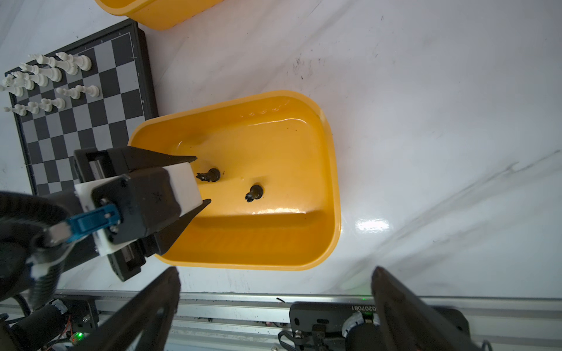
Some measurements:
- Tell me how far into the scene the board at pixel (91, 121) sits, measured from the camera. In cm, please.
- 30.9 centimetres.
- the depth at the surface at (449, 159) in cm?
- 20.2 centimetres.
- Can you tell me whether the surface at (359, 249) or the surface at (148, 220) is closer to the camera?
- The surface at (148, 220).
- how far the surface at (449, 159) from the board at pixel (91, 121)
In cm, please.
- 48.5 centimetres.
